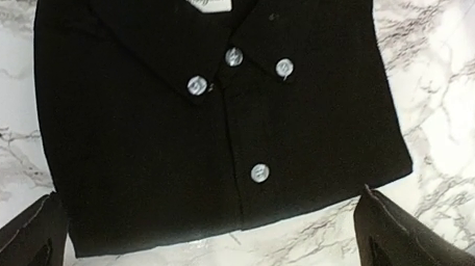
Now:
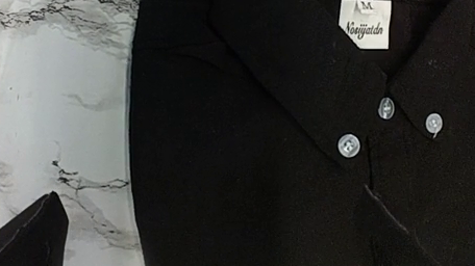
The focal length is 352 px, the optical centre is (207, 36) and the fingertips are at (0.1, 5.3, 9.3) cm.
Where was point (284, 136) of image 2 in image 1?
[145, 82]
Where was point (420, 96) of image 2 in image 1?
[265, 45]
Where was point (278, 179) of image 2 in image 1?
[143, 114]
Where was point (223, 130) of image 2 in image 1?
[99, 80]
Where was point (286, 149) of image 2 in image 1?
[146, 90]
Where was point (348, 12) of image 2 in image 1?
out of view
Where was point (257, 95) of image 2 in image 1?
[121, 52]
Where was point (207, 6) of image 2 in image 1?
out of view
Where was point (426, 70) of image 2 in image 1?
[267, 23]
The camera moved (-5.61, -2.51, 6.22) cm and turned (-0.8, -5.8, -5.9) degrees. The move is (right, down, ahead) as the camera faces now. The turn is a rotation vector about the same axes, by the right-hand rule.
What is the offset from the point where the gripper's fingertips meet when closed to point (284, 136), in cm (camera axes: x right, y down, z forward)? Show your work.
In image 1: (145, 82)
Lens distortion: small
Corrected for the turn = (145, 82) rotated by (0.8, 5.8, 5.9) degrees = (177, 72)
Parallax in x = 177 - 284 = -107 px
Pixels from centre = 177 - 207 = -30 px
Depth = (focal length * move right - pixels from centre * move ahead) / parallax = (352 * (-5.61) - (-30) * 6.22) / (-107) = (-1974.72 - (-186.6)) / (-107) = -1788.12 / (-107) = 16.7 cm
Right of the camera ≈ 3.8 cm
Down from the camera ≈ 5.0 cm
Offset = (right, down, depth) - fingertips = (3.8, 5.0, 16.7) - (0.1, 5.3, 9.3) = (3.7, -0.3, 7.4) cm
Would closing now pinch that exact spot? no
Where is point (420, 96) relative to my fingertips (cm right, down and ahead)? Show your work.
In image 1: (265, 45)
Lens distortion: too large to triangulate
Depth ≈ 16.9 cm
Right of the camera ≈ 11.8 cm
Down from the camera ≈ 3.3 cm
Offset = (right, down, depth) - fingertips = (11.8, 3.3, 16.9) - (0.1, 5.3, 9.3) = (11.7, -2.0, 7.6) cm
Would closing now pinch that exact spot? no
